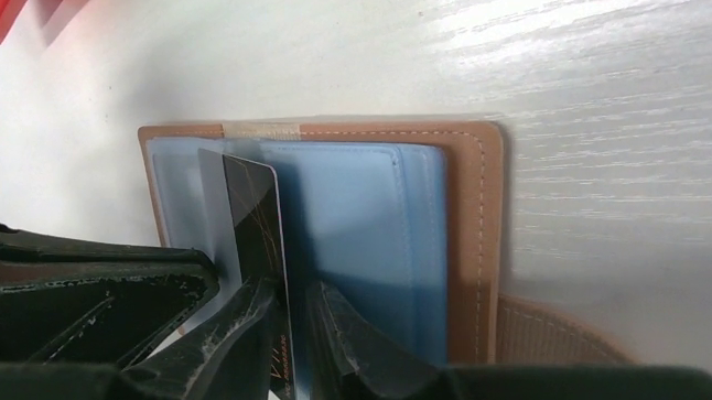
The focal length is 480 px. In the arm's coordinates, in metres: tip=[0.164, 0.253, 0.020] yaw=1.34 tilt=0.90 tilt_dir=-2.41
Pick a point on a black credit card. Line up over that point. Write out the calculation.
Black credit card: at (259, 223)
Where the gripper would land: (303, 283)
Gap right in the picture ≈ -0.017 m
Gap up in the picture ≈ 0.016 m
Picture right, in the arm's axes = (cos(yaw), sin(yaw)) = (cos(1.34), sin(1.34)) = (0.229, 0.973)
Picture up, in the arm's axes = (-sin(yaw), cos(yaw)) = (-0.973, 0.229)
Move = gap right × picture right + gap up × picture up = -0.017 × (0.229, 0.973) + 0.016 × (-0.973, 0.229) = (-0.019, -0.013) m
Target = tip + move = (0.164, 0.253) + (-0.019, -0.013) = (0.145, 0.240) m
Distance to move = √((-0.019)² + (-0.013)²) = 0.023 m
Lined up to begin with (within 0.02 m)? 0.023 ≥ 0.02, so no
